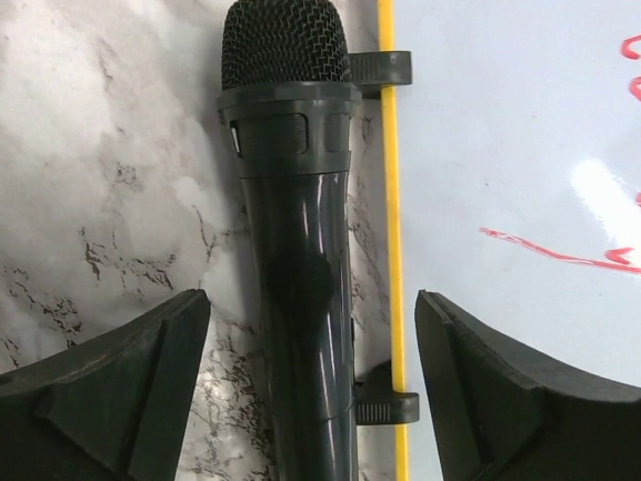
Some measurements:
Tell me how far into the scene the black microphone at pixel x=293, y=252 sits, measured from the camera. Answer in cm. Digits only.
15.1
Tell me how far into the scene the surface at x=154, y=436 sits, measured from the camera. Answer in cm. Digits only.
10.5
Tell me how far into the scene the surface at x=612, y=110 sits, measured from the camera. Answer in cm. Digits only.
17.2
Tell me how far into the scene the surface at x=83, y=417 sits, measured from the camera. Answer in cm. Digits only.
7.5
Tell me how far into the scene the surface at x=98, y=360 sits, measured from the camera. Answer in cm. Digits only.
8.5
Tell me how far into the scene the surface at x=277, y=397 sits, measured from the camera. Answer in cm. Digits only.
16.8
